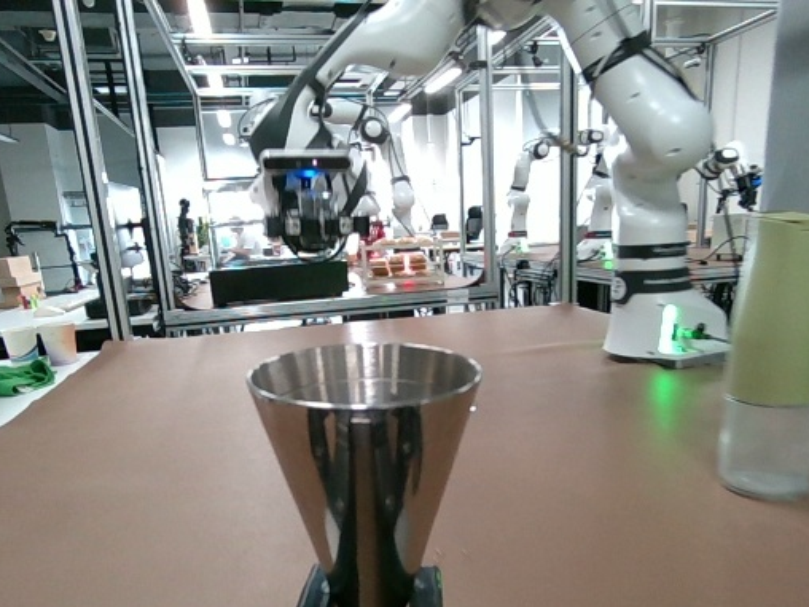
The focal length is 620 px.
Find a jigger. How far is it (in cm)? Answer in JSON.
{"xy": [363, 421], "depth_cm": 10.2}
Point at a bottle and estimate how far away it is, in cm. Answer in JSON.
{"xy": [769, 434], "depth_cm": 50.8}
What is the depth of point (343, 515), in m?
0.112
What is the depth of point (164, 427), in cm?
81.8
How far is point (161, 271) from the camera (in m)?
2.057
